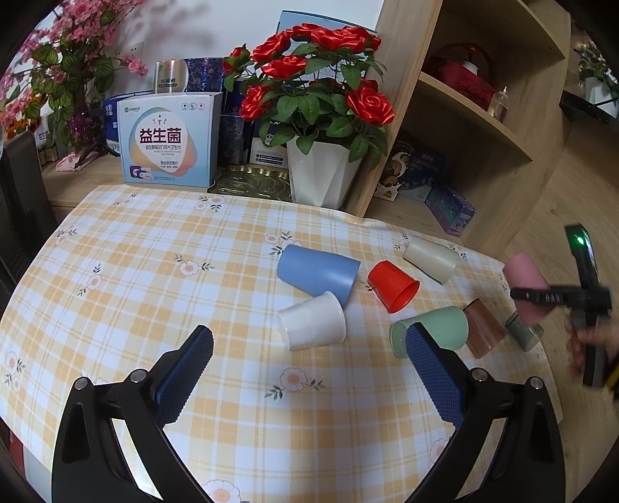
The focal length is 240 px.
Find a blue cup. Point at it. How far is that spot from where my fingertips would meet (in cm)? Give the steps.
Where the fingertips would meet: pixel (307, 319), depth ≈ 13.1 cm
Blue cup: pixel (314, 271), depth ≈ 30.4 cm
Forward = object depth − fingertip depth = 30.4 − 13.1 = 17.3 cm
Right of the fingertips ≈ 0.9 cm
Down from the fingertips ≈ -1.7 cm
Total distance = √(forward² + right² + down²) = √(17.3² + 0.9² + (-1.7)²) = 17.4 cm
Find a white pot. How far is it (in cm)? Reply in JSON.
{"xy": [321, 175], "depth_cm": 44.4}
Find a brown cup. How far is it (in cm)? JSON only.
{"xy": [486, 332], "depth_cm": 29.3}
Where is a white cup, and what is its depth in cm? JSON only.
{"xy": [317, 322], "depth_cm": 25.1}
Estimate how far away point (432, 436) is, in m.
0.21
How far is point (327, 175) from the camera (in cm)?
44.1
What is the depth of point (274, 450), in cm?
18.0
